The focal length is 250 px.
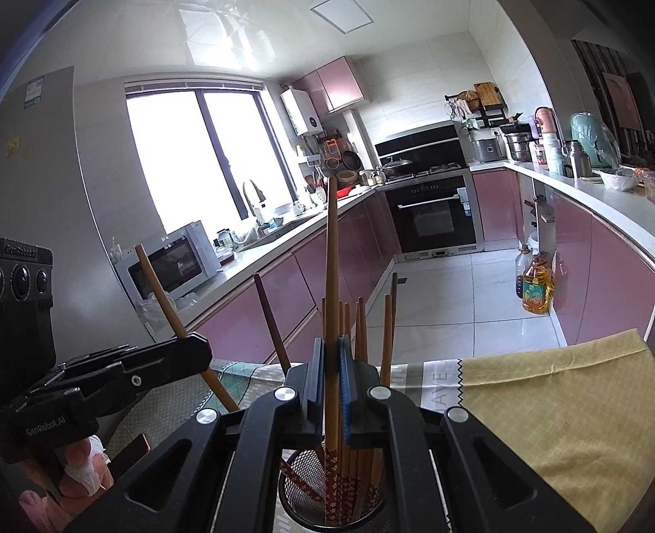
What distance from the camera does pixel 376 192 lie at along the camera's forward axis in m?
2.234

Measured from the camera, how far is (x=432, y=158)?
2.122 metres

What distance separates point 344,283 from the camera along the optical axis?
5.250ft

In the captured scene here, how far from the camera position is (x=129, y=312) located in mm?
488

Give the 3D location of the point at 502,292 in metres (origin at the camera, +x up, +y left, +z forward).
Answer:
(-0.059, -1.206, 1.450)

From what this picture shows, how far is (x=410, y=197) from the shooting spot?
2.107 metres

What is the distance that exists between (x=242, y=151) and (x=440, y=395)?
2202 mm

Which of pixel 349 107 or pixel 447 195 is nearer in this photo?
pixel 447 195

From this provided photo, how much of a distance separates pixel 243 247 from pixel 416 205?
1.548 m

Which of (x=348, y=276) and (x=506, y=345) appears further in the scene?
(x=348, y=276)

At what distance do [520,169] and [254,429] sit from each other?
181.6 centimetres

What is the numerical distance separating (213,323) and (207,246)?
1.202 ft

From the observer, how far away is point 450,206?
6.473 ft

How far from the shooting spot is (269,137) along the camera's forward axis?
2.138m

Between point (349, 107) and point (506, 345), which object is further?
point (349, 107)

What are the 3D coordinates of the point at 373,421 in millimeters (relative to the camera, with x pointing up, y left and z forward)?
(-44, -14, 71)

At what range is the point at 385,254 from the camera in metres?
2.345
